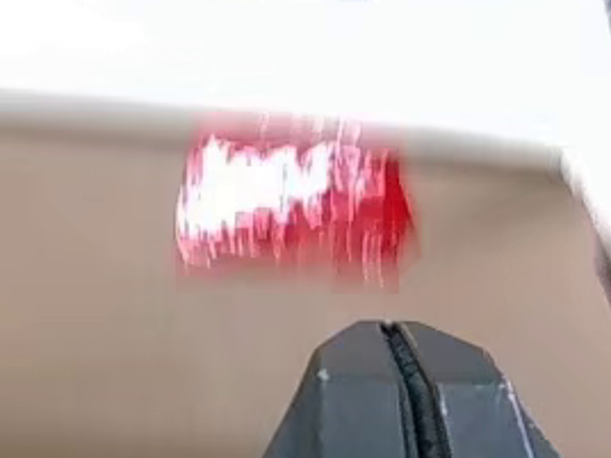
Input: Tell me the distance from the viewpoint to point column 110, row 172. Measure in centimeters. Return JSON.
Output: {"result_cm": 19.6}
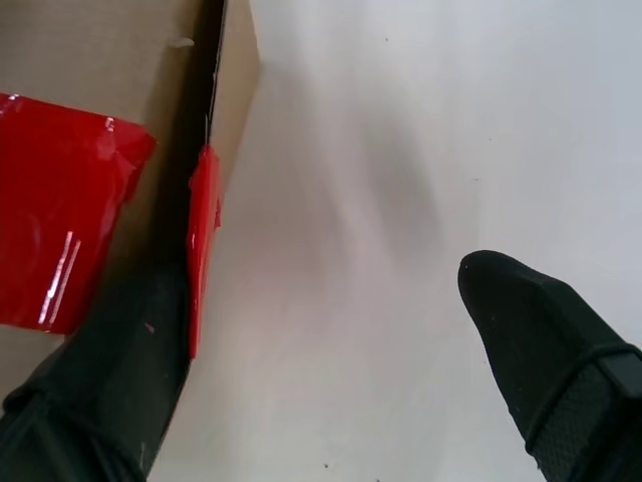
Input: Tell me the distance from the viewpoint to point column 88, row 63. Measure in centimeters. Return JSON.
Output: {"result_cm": 9.4}
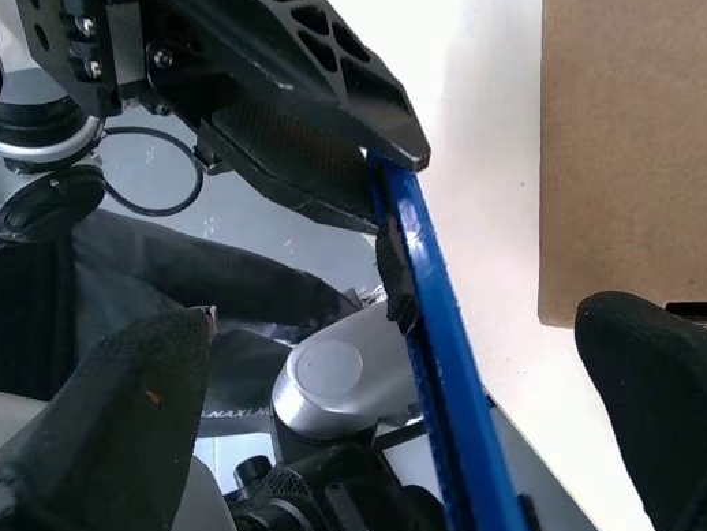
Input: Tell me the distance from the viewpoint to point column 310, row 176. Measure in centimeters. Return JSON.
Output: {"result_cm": 11.9}
